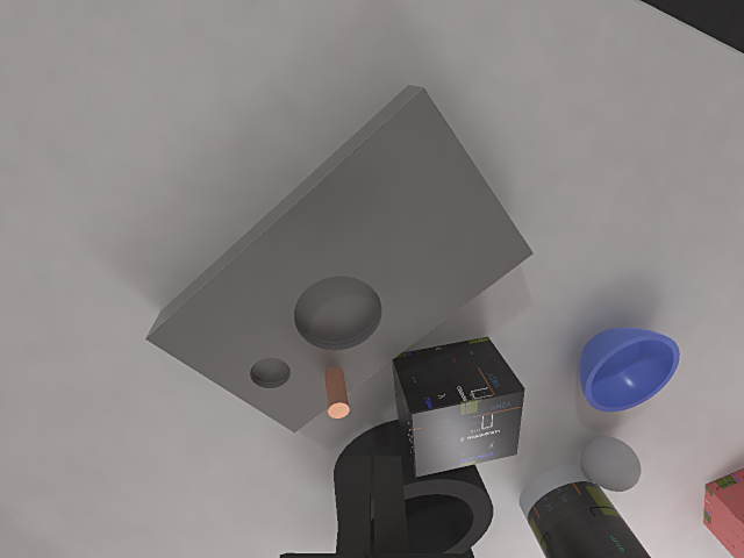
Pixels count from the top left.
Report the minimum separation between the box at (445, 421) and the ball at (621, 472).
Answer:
10.8 centimetres
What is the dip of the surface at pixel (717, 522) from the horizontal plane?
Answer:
90°
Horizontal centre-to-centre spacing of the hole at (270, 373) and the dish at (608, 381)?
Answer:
22.8 centimetres
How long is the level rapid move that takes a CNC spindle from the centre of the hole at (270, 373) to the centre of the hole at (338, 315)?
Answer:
4.9 centimetres
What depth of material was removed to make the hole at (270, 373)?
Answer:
0.6 centimetres
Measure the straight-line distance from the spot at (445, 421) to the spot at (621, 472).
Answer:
17.8 centimetres
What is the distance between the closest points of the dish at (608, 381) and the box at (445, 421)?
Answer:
5.6 centimetres
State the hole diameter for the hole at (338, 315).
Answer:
4.4 centimetres
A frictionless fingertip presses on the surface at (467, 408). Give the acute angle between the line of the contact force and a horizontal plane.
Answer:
89°
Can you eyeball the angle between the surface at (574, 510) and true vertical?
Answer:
0°
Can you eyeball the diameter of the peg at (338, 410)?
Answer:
1.0 centimetres
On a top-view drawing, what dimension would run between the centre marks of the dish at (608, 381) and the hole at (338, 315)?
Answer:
20.0 centimetres
